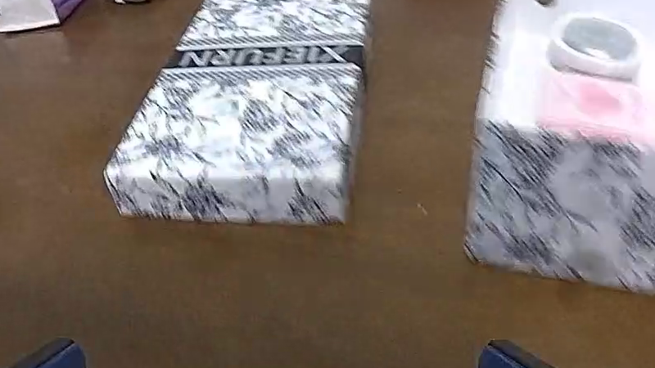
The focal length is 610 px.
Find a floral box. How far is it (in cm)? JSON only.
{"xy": [248, 128], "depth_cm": 40.5}
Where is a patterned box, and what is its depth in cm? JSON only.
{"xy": [648, 202], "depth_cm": 26.2}
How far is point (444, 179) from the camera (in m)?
0.40
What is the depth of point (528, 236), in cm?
31.1
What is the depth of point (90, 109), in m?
0.53
